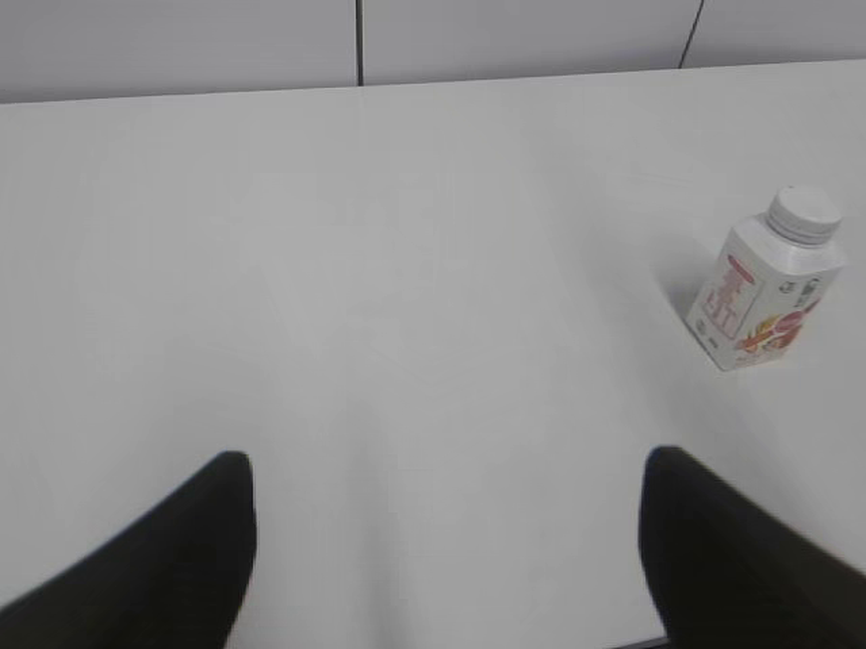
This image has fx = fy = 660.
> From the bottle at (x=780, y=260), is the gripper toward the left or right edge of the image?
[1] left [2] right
[1]
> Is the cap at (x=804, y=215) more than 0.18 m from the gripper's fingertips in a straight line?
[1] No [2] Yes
[2]
